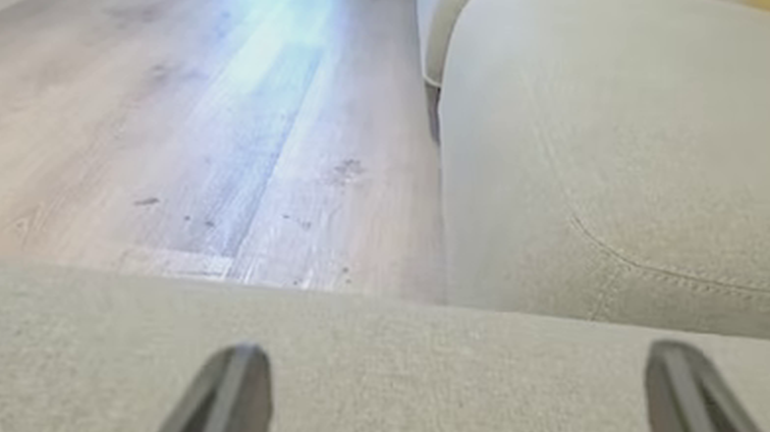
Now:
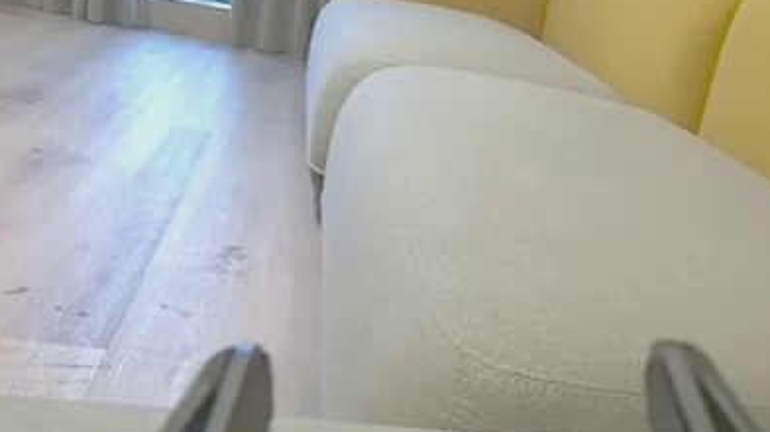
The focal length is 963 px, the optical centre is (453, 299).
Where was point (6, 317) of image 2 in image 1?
[137, 226]
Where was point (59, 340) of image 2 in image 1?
[189, 249]
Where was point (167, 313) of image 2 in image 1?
[290, 223]
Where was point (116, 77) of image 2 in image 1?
out of view
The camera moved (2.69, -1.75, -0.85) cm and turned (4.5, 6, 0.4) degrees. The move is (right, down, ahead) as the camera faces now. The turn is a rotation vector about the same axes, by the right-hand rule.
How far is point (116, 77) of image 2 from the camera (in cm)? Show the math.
Match in image 1: out of view, so can't triangulate
Estimated depth ≈ 266.5 cm
